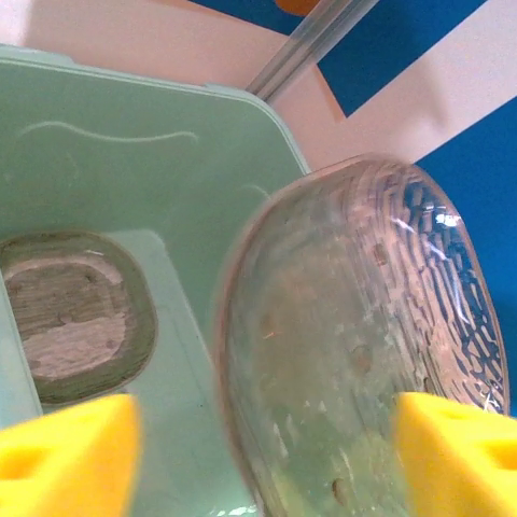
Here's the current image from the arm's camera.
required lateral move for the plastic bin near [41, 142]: left
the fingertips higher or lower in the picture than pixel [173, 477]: higher
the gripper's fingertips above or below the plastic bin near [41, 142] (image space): below
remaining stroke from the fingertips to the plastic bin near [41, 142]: 200 millimetres
